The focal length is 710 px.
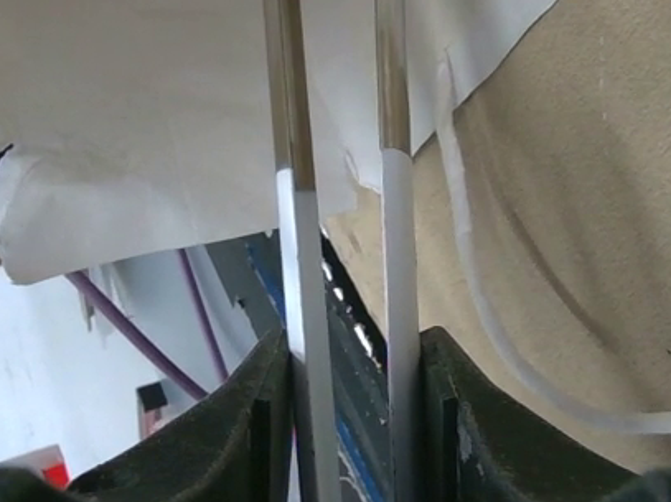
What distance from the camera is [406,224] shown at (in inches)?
4.84

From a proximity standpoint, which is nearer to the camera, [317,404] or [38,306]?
[317,404]

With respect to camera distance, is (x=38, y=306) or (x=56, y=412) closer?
(x=56, y=412)

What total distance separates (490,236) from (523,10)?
0.06m

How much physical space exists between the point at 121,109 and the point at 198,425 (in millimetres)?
125

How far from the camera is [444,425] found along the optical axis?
0.312 feet

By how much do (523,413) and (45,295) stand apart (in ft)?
10.11

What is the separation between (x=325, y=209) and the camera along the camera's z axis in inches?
9.19

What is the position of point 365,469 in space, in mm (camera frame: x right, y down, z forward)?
(13, 93, 301)

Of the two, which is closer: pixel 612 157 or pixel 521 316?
pixel 612 157

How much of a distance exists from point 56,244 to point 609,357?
0.15m

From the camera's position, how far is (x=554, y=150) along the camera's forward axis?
6.15 inches

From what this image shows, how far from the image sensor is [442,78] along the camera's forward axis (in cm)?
18.4

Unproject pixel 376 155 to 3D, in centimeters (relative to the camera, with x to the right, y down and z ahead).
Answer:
(1.3, -3.0, 22.6)

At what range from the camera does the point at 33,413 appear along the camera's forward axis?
2675 mm

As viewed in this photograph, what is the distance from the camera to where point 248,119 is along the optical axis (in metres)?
0.20

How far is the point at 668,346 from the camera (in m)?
0.14
